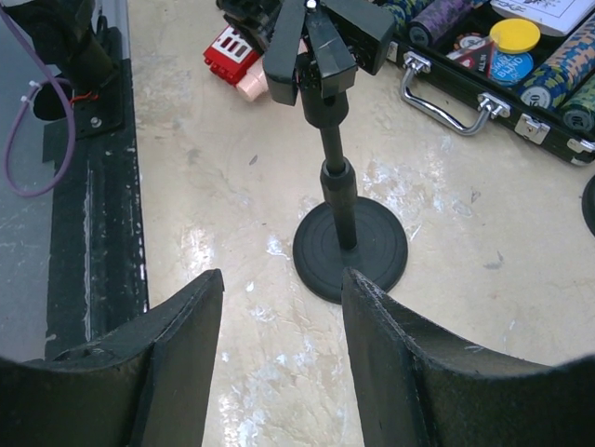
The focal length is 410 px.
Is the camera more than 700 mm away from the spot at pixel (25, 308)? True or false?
False
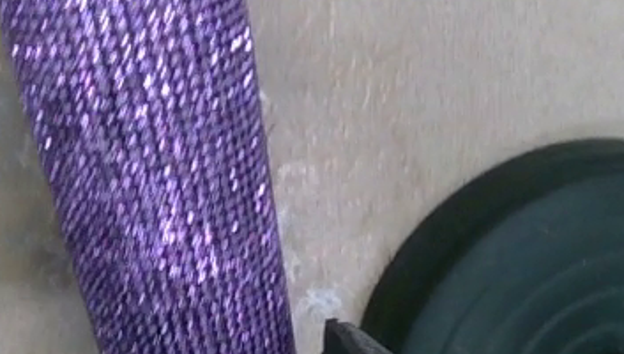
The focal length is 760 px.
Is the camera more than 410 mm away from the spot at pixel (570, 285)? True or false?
False
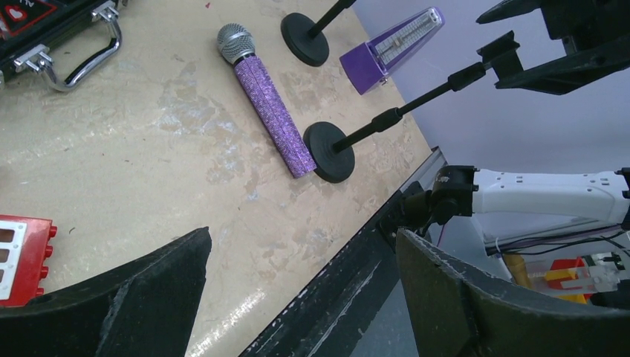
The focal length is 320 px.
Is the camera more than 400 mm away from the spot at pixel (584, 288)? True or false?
True
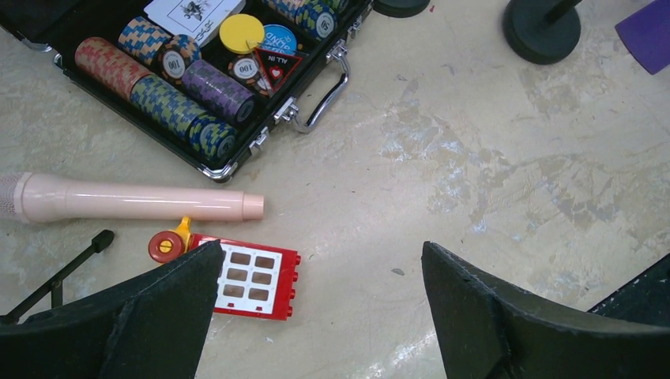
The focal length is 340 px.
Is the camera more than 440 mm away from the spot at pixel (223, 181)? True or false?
False
